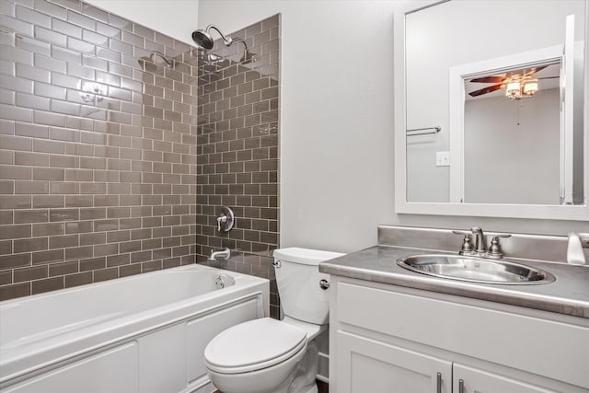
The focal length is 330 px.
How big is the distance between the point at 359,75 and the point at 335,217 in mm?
826

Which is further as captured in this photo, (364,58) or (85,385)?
(364,58)

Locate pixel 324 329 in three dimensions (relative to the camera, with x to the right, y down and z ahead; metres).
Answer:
(0.16, 0.73, 1.82)

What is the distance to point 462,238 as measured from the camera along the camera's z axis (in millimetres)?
1550

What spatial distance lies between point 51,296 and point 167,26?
203 centimetres

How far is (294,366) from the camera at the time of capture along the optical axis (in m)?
1.55

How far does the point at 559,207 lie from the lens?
1.36 metres

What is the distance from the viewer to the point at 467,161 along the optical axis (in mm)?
1557

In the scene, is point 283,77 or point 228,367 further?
point 283,77

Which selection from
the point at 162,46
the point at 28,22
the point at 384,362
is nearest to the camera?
the point at 384,362

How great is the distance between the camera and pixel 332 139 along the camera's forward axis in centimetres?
200

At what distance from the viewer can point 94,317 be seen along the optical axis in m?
2.04

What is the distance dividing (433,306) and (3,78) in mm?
2332

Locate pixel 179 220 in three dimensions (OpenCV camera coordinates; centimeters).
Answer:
(-91, 19, 265)

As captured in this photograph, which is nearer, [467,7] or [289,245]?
[467,7]

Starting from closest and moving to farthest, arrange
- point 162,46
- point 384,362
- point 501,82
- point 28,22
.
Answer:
1. point 384,362
2. point 501,82
3. point 28,22
4. point 162,46

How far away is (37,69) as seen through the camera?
1.88m

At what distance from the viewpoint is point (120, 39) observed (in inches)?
88.8

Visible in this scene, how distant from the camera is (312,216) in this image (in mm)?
2098

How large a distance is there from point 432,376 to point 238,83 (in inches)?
84.6

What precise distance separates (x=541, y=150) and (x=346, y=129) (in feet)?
3.06

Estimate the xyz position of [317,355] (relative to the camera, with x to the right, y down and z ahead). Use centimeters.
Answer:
(14, 92, 193)

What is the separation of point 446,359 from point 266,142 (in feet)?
5.47
